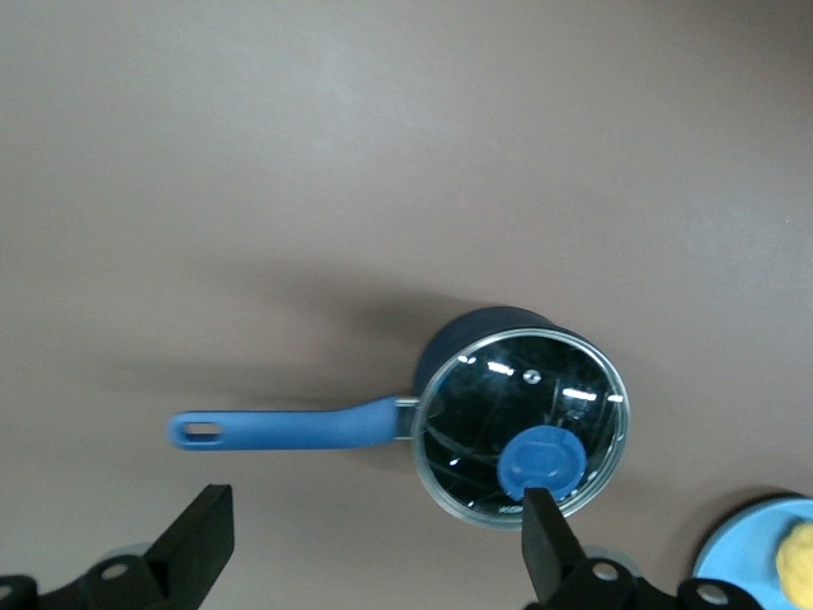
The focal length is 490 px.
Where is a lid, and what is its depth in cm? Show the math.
Position in the image: (526, 409)
Edge pixels: (416, 455), (627, 398)
Size in pixels = √((627 - 416)² + (455 - 398)²) = 219 px
Real size ≈ 16.7 cm
Distance = focal length × real size / size in pixels = 490 × 16.7 / 219 = 37.4 cm
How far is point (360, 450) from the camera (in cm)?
46.6
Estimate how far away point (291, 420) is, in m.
0.351
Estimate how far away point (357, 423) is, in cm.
36.3
